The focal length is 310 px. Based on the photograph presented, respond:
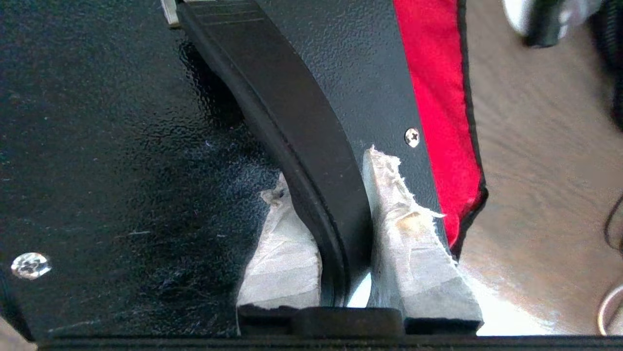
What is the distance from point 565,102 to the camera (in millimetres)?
420

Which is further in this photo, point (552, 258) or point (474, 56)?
point (552, 258)

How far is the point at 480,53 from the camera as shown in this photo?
367 millimetres

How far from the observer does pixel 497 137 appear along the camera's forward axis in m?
0.394

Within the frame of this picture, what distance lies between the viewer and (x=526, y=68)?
15.39 inches

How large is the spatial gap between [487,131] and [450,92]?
0.275 ft

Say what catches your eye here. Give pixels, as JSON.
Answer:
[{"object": "flat black top handle", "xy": [292, 121]}]

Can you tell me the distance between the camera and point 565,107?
42.2 centimetres

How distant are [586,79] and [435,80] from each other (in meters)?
0.259

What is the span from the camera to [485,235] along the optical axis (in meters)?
0.411

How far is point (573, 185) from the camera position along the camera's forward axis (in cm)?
45.1

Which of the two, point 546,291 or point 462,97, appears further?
point 546,291

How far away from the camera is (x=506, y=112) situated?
393 mm

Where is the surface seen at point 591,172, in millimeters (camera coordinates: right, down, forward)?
(415, -11, 459)

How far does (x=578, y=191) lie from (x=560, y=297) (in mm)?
166

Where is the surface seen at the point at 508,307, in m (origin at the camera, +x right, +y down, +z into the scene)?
(0.284, 0.184, 0.448)

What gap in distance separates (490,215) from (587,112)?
0.211 meters

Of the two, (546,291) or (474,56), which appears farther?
(546,291)
